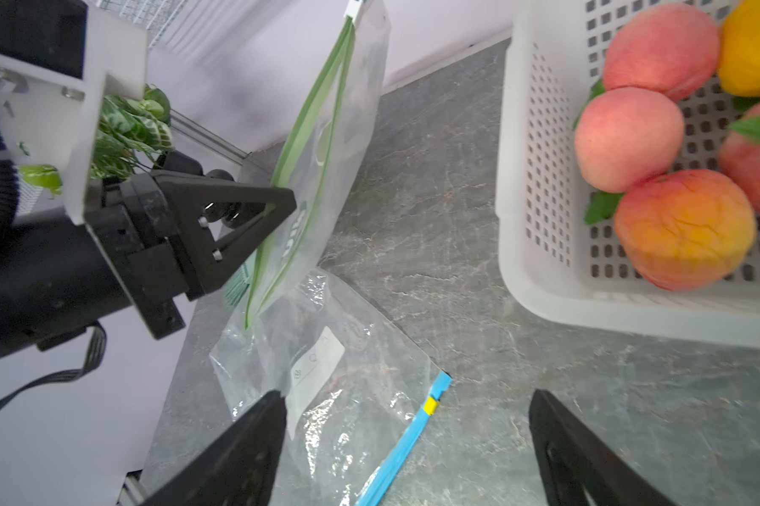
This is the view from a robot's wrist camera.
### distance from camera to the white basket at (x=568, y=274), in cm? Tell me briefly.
I'd say 23.2 centimeters.

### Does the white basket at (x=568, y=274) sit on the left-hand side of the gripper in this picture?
Nope.

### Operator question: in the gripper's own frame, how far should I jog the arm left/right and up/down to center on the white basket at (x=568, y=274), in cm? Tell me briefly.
It's 13.1 centimeters right and 3.4 centimeters down.

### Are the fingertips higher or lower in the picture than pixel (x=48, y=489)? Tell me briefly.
The fingertips are higher in the picture.

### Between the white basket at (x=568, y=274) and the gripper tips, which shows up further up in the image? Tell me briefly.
The white basket at (x=568, y=274) is further up in the image.

